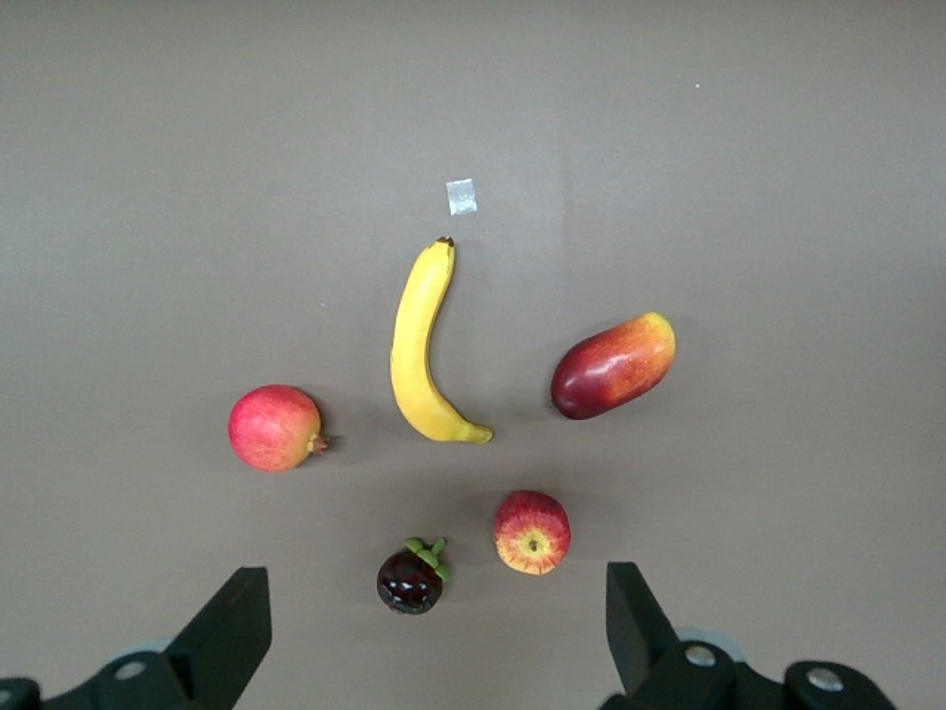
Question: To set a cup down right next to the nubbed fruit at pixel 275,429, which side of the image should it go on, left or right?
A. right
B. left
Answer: B

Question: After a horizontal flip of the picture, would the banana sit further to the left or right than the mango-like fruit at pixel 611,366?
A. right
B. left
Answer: A

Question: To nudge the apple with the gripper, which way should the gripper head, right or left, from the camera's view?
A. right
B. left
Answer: A

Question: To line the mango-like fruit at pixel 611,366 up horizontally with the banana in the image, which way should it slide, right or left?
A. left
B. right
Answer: A

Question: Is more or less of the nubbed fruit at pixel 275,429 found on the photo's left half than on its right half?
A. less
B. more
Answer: B

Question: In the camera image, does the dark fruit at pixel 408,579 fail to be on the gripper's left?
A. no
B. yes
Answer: A

